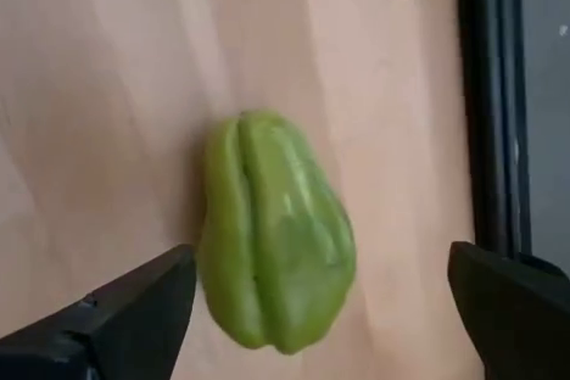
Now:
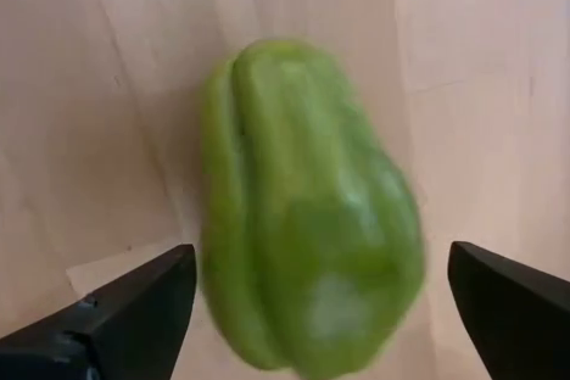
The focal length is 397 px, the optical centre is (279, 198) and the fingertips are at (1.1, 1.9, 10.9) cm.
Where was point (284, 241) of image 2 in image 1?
[276, 244]
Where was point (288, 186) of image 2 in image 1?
[278, 208]
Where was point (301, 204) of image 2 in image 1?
[286, 217]
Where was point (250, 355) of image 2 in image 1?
[244, 336]
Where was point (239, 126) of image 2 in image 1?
[244, 169]
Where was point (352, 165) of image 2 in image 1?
[314, 192]
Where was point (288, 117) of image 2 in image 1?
[278, 163]
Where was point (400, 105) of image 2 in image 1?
[329, 150]
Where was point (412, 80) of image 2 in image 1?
[336, 133]
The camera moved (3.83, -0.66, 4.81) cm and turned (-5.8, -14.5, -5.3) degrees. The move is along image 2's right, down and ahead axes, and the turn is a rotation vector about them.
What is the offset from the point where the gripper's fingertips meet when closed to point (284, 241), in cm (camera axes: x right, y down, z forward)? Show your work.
Same point in image 1: (276, 244)
Lens distortion: small
With the camera's turn undone = (276, 244) rotated by (5.8, 14.5, 5.3) degrees = (376, 208)
Shift in x = 376 - 284 = 92 px
Pixels from centre = 376 - 279 = 97 px
Depth = (focal length * move right - pixels from centre * move ahead) / shift = (397 * 3.83 - 97 * 4.81) / 92 = (1520.51 - 466.57) / 92 = 1053.94 / 92 = 11.5 cm
Right of the camera = (x - centre x) * depth / focal length = (284 - 279) * 11.5 / 397 = 0.1 cm
Down from the camera = (y - centre y) * depth / focal length = (241 - 198) * 11.5 / 397 = 1.2 cm
Offset = (right, down, depth) - fingertips = (0.1, 1.2, 11.5) - (1.1, 1.9, 10.9) = (-1.0, -0.7, 0.6) cm
Between the fingers? maybe
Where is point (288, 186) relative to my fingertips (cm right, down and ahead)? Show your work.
Same point in image 1: (278, 208)
Lens distortion: small
With the camera's turn undone = (278, 208) rotated by (5.8, 14.5, 5.3) degrees = (382, 172)
Shift in x = 382 - 288 = 94 px
Pixels from centre = 382 - 279 = 103 px
Depth = (focal length * move right - pixels from centre * move ahead) / shift = (397 * 3.83 - 103 * 4.81) / 94 = (1520.51 - 495.43) / 94 = 1025.08 / 94 = 10.9 cm
Right of the camera = (x - centre x) * depth / focal length = (288 - 279) * 10.9 / 397 = 0.2 cm
Down from the camera = (y - centre y) * depth / focal length = (186 - 198) * 10.9 / 397 = -0.3 cm
Offset = (right, down, depth) - fingertips = (0.2, -0.3, 10.9) - (1.1, 1.9, 10.9) = (-0.9, -2.2, 0.0) cm
Between the fingers? no
